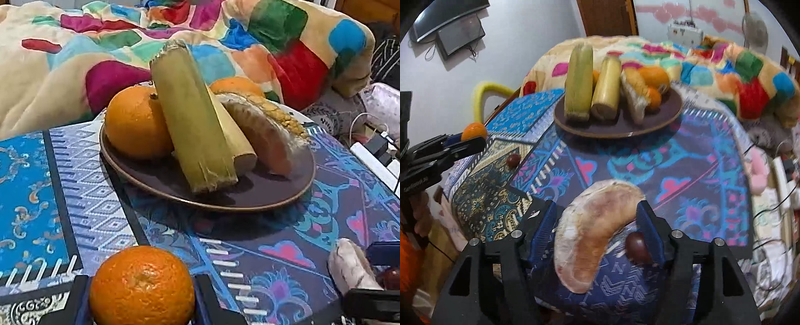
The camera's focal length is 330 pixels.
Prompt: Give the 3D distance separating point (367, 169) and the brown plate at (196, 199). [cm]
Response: Approx. 22.8 cm

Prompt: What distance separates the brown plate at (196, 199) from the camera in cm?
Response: Approx. 23.7 cm

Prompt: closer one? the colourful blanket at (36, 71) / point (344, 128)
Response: The colourful blanket at (36, 71)

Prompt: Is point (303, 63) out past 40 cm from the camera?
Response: Yep

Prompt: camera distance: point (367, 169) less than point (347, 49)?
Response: Yep

